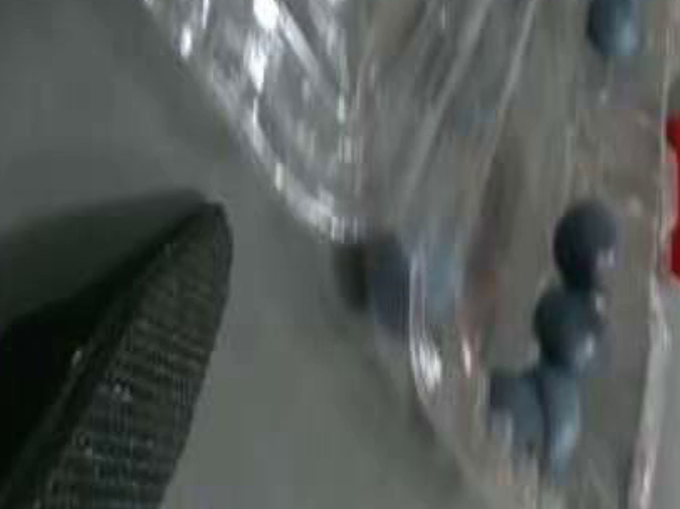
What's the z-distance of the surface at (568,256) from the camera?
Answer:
Its depth is about 0.207 m.
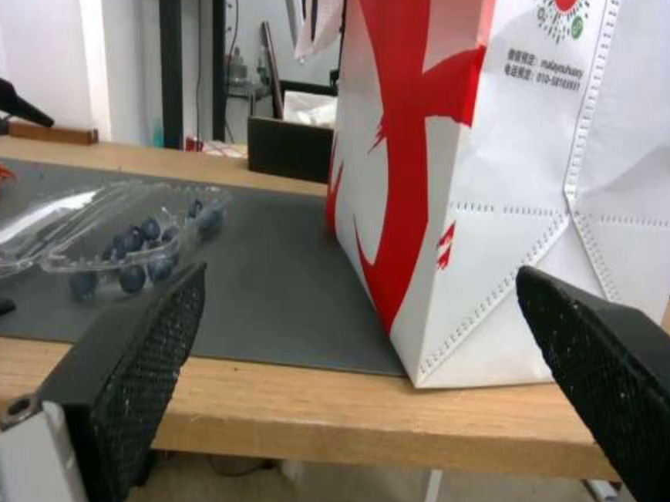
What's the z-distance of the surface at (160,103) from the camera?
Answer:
Its depth is about 1.043 m.
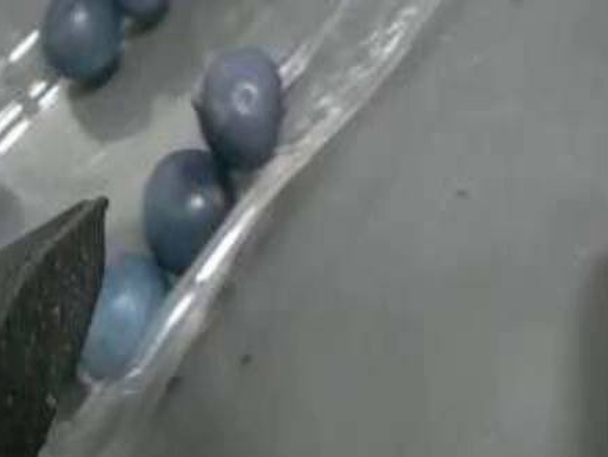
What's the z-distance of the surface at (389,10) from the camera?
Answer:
Its depth is about 0.170 m.
